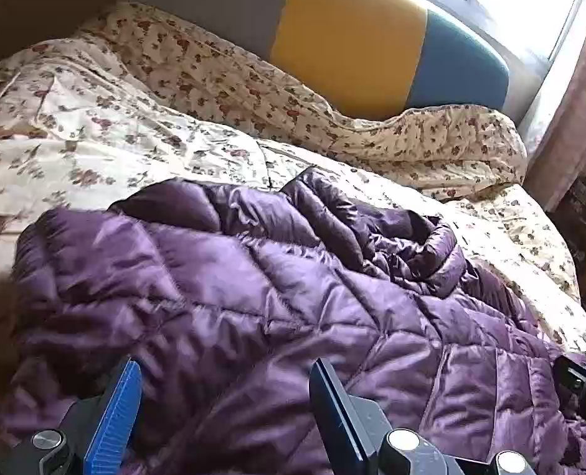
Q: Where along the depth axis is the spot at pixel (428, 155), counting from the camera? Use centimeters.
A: 101.9
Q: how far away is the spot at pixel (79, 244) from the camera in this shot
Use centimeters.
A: 16.3
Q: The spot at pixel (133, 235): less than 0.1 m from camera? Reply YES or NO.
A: NO
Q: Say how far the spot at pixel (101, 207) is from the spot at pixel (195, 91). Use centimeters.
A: 63.5
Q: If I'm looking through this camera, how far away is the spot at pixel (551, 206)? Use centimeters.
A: 133.1
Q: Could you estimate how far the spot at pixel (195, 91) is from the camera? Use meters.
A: 0.805
